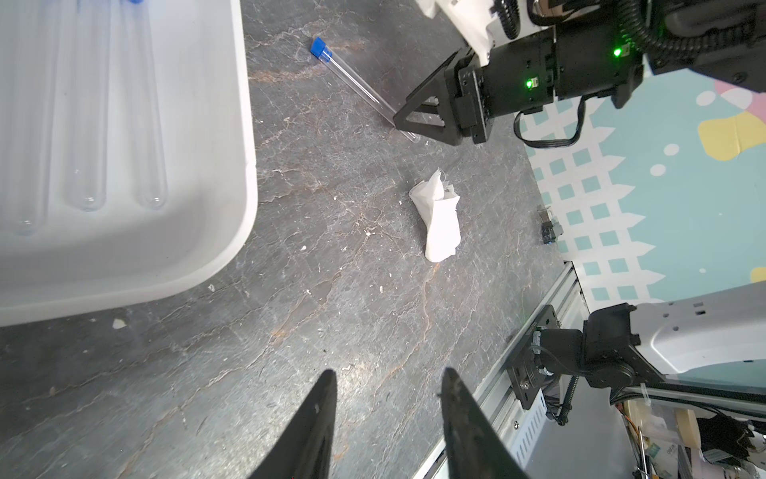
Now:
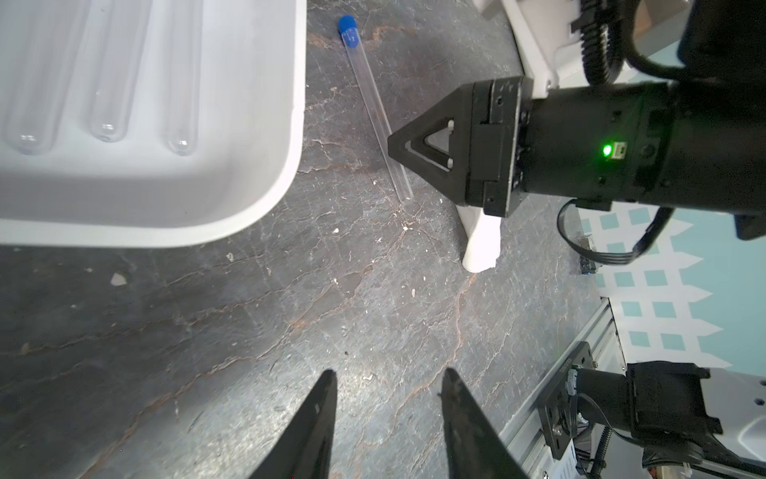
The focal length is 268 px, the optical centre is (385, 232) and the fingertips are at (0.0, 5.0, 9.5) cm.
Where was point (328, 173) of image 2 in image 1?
[290, 198]
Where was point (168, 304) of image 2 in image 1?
[164, 336]
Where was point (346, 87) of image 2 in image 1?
[299, 115]
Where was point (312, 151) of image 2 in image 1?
[273, 181]
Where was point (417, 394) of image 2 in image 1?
[393, 375]
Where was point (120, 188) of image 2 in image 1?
[107, 248]
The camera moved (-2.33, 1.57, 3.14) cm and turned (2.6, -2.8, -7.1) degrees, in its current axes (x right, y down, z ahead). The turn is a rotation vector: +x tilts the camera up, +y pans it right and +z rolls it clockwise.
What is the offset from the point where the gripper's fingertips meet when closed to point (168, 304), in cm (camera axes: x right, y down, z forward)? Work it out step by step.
Match in image 1: (164, 336)
Lens distortion: small, but non-square pixels can throw off triangulation
Depth ≈ 13.3 cm
Right of the camera ≈ -10.8 cm
Down from the camera ≈ 3.3 cm
From the fingertips = (right, down, depth) − fingertips = (-10.8, 3.3, 13.3) − (0.0, 5.0, 9.5) = (-10.8, -1.7, 3.8) cm
Between the fingers? no
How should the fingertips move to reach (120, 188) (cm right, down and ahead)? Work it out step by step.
Match in image 1: (107, 248)
Lens distortion: small, but non-square pixels can throw off triangulation
Depth ≈ 12.7 cm
Right of the camera = (x − centre x) × depth ÷ focal length = (120 − 385) × 12.7 ÷ 268 = -12.6 cm
Down from the camera = (y − centre y) × depth ÷ focal length = (188 − 232) × 12.7 ÷ 268 = -2.1 cm
From the fingertips = (right, down, depth) − fingertips = (-12.6, -2.1, 12.7) − (0.0, 5.0, 9.5) = (-12.6, -7.1, 3.2) cm
Between the fingers? no
